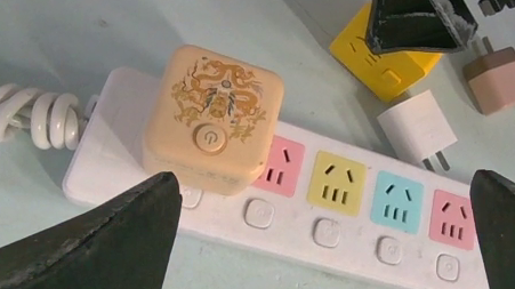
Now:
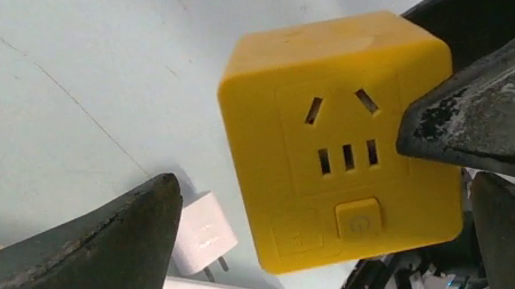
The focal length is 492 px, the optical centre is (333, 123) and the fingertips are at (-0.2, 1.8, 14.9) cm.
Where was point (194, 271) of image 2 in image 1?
[419, 159]
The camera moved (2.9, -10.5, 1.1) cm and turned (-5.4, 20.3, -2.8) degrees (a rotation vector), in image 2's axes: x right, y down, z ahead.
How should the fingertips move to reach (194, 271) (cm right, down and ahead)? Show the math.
Match in image 1: (419, 159)
Lens distortion: small
Corrected for the turn = (419, 159) rotated by (5.4, -20.3, 2.8) degrees = (242, 112)
Shift in y = 112 − 271 = -159 px
Pixels from centre = 112 − 123 = -11 px
Depth = (focal length × move down − pixels from centre × move ahead) ÷ shift = (492 × (-10.5) − (-11) × 1.1) ÷ (-159) = (-5166 − (-12.1)) ÷ (-159) = -5153.9 ÷ (-159) = 32.4 cm
Right of the camera = (x − centre x) × depth ÷ focal length = (194 − 333) × 32.4 ÷ 492 = -9.2 cm
Down from the camera = (y − centre y) × depth ÷ focal length = (271 − 123) × 32.4 ÷ 492 = 9.7 cm
Offset = (right, down, depth) − fingertips = (-9.2, 9.7, 32.4) − (-0.2, 1.8, 14.9) = (-9.0, 7.9, 17.5) cm
Would closing now pinch that exact spot? no
